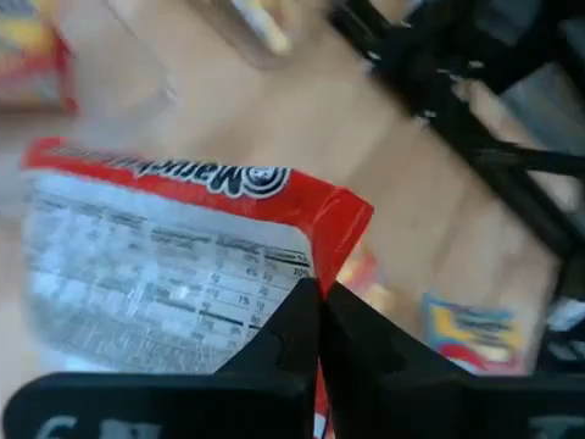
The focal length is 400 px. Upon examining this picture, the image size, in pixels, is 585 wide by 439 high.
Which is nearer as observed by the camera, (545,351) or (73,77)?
(73,77)

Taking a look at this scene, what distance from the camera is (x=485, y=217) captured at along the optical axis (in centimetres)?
55.4

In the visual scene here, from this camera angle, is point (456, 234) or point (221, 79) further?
point (456, 234)

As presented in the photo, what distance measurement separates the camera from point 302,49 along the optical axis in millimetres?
497

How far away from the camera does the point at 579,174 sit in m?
0.509

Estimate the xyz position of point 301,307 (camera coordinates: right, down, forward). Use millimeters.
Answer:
(2, 19, 84)

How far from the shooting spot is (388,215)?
471mm

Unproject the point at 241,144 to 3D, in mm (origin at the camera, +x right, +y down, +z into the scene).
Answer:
(-53, -78, 410)

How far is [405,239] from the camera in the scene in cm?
47.0

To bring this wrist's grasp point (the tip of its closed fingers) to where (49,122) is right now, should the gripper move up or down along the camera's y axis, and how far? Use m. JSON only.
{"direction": "up", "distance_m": 0.103}

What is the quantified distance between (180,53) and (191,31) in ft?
0.116

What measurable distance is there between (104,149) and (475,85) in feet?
1.880

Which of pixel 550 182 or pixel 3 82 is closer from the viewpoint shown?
pixel 3 82

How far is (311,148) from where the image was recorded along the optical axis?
451 millimetres

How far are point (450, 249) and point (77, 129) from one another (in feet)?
1.425

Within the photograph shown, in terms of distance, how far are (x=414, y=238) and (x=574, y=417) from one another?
45.8cm

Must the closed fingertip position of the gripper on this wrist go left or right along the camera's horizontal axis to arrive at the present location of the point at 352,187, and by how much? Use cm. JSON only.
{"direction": "right", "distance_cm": 6.3}

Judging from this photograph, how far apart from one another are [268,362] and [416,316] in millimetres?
412

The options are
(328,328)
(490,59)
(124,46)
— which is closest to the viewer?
(328,328)

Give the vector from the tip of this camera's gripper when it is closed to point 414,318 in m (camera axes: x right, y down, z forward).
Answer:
(0.128, 0.089, 0.328)

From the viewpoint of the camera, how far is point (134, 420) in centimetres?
3.6

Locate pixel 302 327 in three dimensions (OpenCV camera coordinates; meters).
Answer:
(0.002, 0.020, 0.075)

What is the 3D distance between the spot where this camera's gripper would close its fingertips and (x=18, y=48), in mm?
291

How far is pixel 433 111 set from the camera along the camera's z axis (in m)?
0.543

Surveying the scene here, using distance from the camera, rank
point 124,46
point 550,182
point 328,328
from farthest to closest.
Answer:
1. point 550,182
2. point 124,46
3. point 328,328

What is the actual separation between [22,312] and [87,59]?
0.771 feet

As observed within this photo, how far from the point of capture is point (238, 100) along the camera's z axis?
427mm
